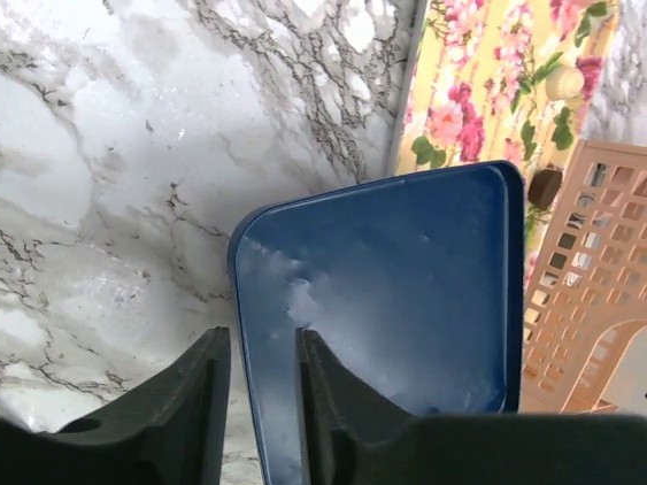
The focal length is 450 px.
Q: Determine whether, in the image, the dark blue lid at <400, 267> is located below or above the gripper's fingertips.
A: Above.
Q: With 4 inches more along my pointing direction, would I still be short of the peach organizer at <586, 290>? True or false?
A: True.
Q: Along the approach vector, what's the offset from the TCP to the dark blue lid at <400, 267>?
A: ~3.2 inches.
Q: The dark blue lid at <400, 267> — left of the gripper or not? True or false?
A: False.
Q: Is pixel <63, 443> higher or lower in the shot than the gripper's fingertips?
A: Lower.
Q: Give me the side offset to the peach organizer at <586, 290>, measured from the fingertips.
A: Right by 11.5 inches.
